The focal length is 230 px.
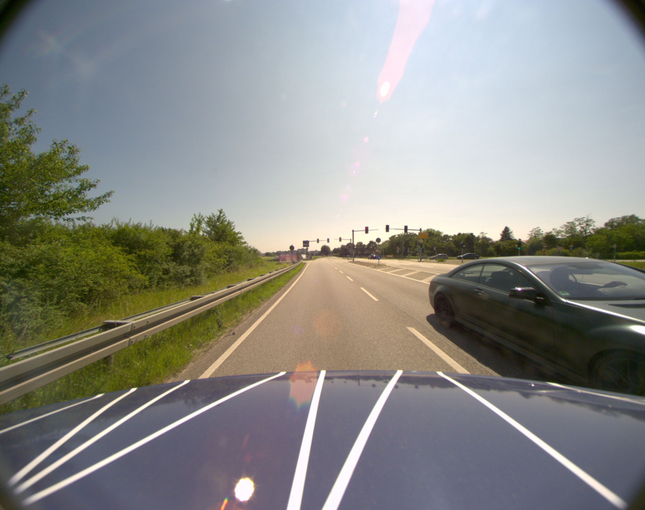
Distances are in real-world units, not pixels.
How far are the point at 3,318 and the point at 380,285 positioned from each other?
38.3 feet

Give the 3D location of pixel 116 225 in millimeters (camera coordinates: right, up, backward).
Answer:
(-9652, 1462, -10550)

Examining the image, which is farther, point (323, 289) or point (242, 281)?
point (242, 281)

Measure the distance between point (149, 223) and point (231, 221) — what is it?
1272 centimetres

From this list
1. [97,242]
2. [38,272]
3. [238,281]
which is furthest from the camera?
[238,281]

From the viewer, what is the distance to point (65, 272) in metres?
5.58

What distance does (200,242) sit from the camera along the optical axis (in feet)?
43.2

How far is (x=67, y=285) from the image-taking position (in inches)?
242

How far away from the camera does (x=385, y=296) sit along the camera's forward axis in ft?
28.6

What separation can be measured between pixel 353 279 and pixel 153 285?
10.7m

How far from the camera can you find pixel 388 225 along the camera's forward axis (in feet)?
144

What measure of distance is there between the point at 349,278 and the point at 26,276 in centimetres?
1351

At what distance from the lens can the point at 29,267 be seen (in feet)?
16.5

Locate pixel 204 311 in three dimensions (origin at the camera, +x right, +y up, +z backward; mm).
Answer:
(-2567, -1148, -4862)

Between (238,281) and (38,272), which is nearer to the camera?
(38,272)

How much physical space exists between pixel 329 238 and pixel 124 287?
65.1 metres

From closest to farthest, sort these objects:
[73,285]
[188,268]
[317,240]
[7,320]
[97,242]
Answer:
[7,320], [73,285], [97,242], [188,268], [317,240]

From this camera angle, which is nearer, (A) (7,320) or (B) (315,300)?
(A) (7,320)

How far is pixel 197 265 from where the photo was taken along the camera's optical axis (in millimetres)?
12108

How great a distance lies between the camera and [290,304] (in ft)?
26.2

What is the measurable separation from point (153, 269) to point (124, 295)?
2.72 meters

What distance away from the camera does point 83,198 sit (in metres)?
8.26

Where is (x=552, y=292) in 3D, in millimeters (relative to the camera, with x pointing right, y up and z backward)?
(3575, -541, -3535)
